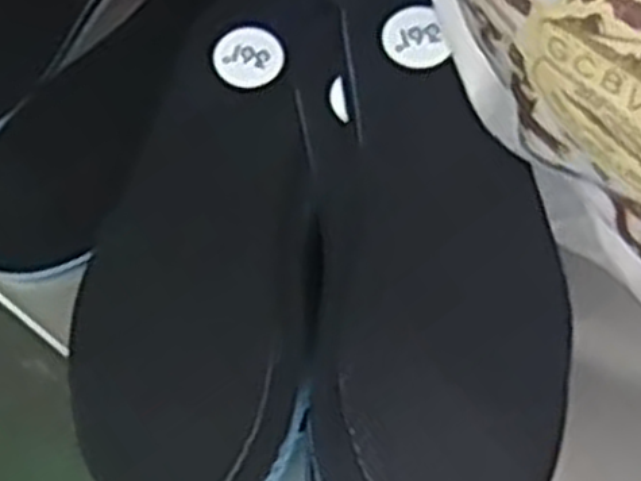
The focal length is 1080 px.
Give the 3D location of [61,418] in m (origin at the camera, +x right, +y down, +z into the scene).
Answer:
(-0.123, 0.084, 0.501)

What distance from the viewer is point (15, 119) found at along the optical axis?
51.7 centimetres

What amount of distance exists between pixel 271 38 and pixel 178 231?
0.089 meters

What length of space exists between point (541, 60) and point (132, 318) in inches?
7.14

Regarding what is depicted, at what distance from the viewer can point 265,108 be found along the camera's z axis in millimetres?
424

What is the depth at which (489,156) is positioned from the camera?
0.396 m

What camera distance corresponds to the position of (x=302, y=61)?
0.427 m

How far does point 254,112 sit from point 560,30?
0.171m

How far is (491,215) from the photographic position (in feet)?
1.285

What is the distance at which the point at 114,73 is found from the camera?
1.785ft

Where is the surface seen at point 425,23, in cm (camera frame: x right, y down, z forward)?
(3.9, -8.2, 41.8)

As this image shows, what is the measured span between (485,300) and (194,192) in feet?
0.381

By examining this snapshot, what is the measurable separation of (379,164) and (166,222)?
0.273 feet

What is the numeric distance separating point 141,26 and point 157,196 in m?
0.166

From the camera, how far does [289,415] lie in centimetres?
38.3

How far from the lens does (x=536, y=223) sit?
15.32 inches

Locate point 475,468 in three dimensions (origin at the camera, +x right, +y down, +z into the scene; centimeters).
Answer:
(5.2, 7.7, 36.9)

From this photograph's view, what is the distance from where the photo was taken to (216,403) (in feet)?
1.266
